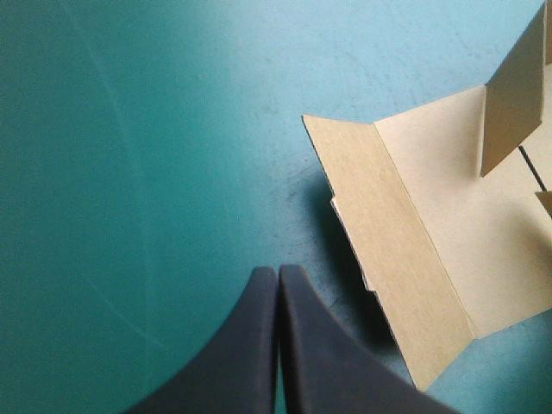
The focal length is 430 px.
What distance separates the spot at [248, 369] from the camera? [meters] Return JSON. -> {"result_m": 0.070}
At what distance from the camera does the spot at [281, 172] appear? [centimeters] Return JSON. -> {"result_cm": 36.1}
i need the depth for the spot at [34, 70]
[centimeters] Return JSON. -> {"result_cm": 40.2}
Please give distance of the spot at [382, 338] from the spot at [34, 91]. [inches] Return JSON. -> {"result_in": 14.5}
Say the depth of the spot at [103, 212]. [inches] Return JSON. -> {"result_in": 14.1}
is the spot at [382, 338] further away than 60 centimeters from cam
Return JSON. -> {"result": false}
